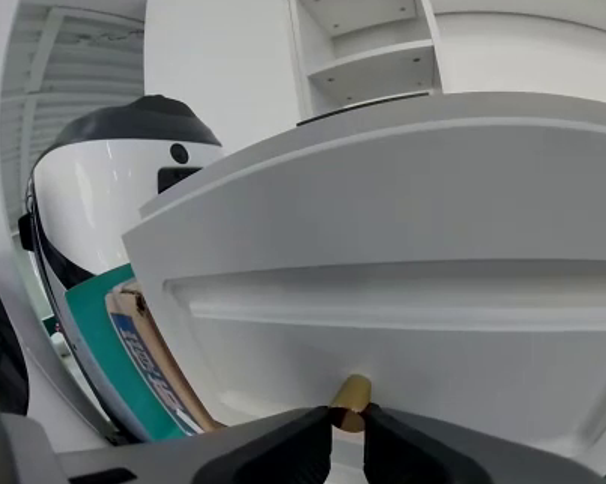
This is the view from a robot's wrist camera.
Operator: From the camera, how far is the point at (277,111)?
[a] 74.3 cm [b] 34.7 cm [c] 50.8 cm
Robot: a
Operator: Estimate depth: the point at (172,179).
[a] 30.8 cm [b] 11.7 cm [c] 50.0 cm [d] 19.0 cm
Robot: c
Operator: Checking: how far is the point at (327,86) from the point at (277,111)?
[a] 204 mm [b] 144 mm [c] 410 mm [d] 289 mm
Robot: d
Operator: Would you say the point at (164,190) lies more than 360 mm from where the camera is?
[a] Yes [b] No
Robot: a
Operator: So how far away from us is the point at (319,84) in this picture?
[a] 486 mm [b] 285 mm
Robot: a
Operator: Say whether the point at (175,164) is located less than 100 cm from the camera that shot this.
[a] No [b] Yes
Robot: b
